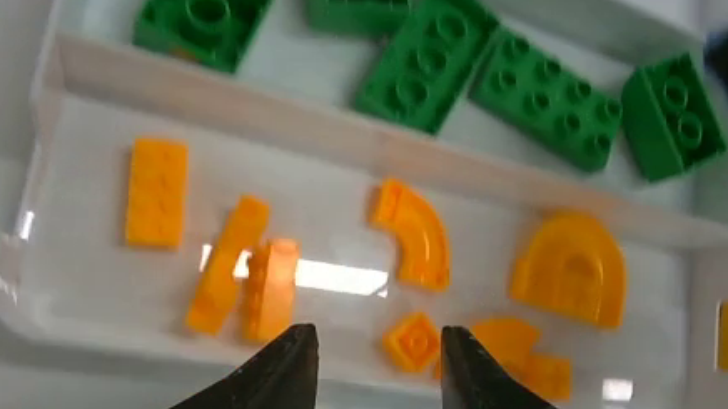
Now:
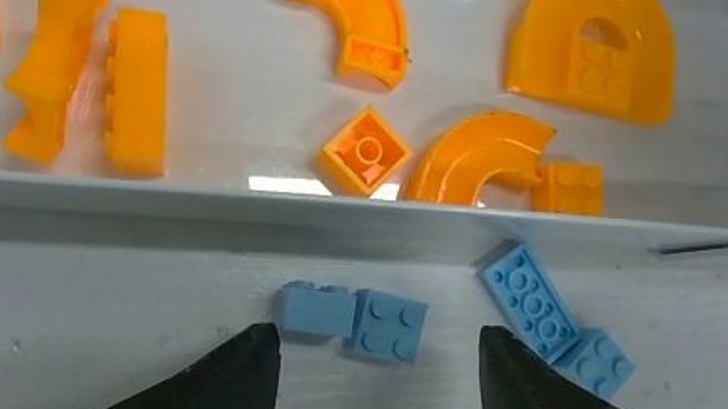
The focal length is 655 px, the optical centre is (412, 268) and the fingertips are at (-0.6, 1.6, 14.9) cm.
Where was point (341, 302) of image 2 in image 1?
out of view
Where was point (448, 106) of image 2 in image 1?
[472, 309]
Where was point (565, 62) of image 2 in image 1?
[552, 284]
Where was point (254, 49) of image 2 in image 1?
[347, 260]
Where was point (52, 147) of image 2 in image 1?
[220, 329]
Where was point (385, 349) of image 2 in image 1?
out of view
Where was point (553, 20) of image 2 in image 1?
[547, 255]
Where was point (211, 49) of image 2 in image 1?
[319, 258]
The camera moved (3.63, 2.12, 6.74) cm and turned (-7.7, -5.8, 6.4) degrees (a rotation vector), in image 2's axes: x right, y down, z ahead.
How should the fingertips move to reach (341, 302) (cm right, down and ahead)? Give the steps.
In image 1: out of view, so can't triangulate
Estimated depth ≈ 14.9 cm
Right of the camera = (x - centre x) · depth / focal length = (341 - 412) · 14.9 / 655 = -1.6 cm
Down from the camera = (y - centre y) · depth / focal length = (302 - 268) · 14.9 / 655 = 0.8 cm
From the fingertips = (right, down, depth) - fingertips = (-1.6, 0.8, 14.9) - (-0.6, 1.6, 14.9) = (-1.0, -0.8, 0.0) cm
Between the fingers? maybe
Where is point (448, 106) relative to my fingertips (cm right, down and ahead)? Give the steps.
In image 1: (472, 309)
Lens distortion: small
With the camera's turn undone = (472, 309) rotated by (7.7, 5.8, -6.4) degrees = (539, 210)
Shift in y = 210 - 106 = 104 px
Pixels from centre = 210 - 268 = -58 px
Depth = (focal length · move down - pixels from centre · move ahead) / shift = (655 · 2.12 - (-58) · 6.74) / 104 = (1388.6 - (-390.92)) / 104 = 1779.52 / 104 = 17.1 cm
Right of the camera = (x - centre x) · depth / focal length = (448 - 412) · 17.1 / 655 = 0.9 cm
Down from the camera = (y - centre y) · depth / focal length = (106 - 268) · 17.1 / 655 = -4.2 cm
From the fingertips = (right, down, depth) - fingertips = (0.9, -4.2, 17.1) - (-0.6, 1.6, 14.9) = (1.5, -5.8, 2.2) cm
Between the fingers? no
